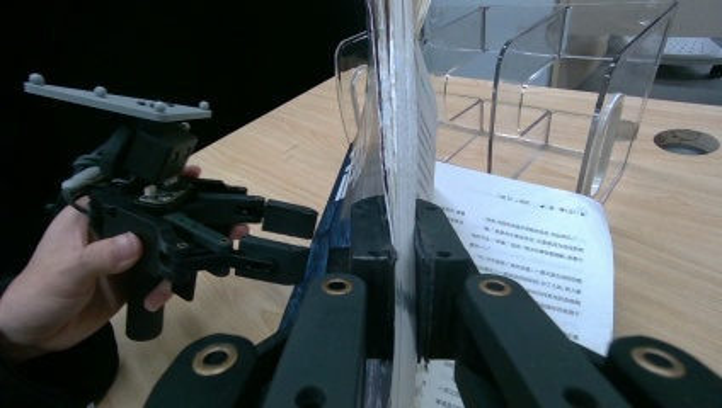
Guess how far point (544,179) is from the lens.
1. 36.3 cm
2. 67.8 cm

1. 36.3 cm

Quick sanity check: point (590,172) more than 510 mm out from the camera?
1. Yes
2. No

2. No

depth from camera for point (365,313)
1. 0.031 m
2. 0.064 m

2. 0.064 m

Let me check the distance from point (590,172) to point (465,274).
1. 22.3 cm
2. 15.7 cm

1. 22.3 cm

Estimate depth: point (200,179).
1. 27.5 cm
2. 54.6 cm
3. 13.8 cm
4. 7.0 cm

1. 27.5 cm

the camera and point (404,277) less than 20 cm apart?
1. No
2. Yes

2. Yes

